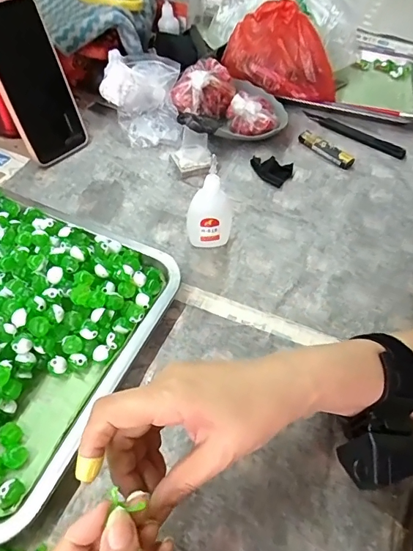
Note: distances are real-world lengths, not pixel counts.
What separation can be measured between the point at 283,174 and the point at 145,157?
0.172 metres

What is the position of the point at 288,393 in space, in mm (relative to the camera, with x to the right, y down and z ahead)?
(48, 68, 241)

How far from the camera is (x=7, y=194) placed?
0.434m

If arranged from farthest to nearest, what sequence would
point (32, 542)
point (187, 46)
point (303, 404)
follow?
point (187, 46)
point (32, 542)
point (303, 404)

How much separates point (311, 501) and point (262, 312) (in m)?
0.159

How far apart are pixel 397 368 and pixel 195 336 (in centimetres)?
16.5

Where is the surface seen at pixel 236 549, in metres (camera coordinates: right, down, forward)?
(0.020, 0.181, 0.275)

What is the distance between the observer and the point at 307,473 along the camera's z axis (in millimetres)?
307

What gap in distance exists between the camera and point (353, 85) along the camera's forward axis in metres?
0.660

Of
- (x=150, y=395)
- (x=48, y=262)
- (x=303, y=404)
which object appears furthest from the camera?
(x=48, y=262)

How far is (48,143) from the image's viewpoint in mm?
636

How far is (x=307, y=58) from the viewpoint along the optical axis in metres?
0.562

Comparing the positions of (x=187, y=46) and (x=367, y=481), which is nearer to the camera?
(x=367, y=481)

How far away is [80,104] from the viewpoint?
0.579m

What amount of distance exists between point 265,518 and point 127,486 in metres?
0.111

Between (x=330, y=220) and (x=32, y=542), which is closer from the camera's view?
(x=32, y=542)

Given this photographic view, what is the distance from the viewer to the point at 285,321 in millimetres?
385

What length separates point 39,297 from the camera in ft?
1.111

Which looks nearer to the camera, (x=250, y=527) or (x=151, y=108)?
(x=250, y=527)

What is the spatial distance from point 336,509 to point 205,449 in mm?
131

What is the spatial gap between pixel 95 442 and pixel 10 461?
115 mm

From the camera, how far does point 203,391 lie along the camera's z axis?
225mm

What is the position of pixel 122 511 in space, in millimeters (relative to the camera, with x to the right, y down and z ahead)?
(-40, 114, 201)
